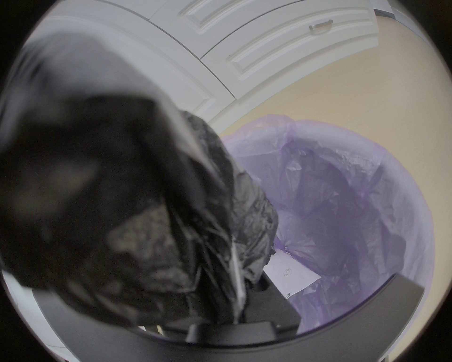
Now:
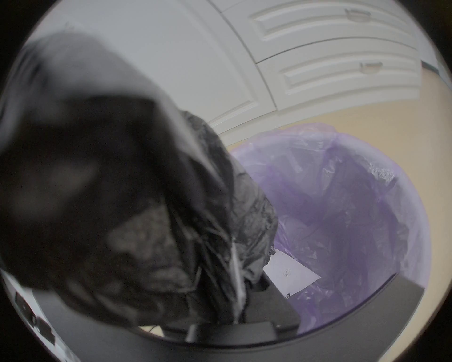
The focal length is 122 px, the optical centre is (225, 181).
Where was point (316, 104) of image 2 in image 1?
[274, 81]
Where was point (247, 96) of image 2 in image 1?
[201, 95]
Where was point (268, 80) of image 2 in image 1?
[217, 73]
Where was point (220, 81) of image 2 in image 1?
[169, 89]
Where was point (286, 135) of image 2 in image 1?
[233, 142]
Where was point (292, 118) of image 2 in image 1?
[254, 102]
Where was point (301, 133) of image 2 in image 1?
[248, 136]
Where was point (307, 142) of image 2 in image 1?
[258, 144]
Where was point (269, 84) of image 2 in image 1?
[220, 76]
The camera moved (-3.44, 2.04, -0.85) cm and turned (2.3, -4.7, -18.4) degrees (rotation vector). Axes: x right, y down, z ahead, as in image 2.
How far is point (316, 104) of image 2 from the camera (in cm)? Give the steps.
In image 1: (274, 81)
Lens distortion: too large to triangulate
Depth ≈ 33.6 cm
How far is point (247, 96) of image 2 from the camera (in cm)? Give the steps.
In image 1: (201, 95)
Lens distortion: too large to triangulate
Depth ≈ 36.8 cm
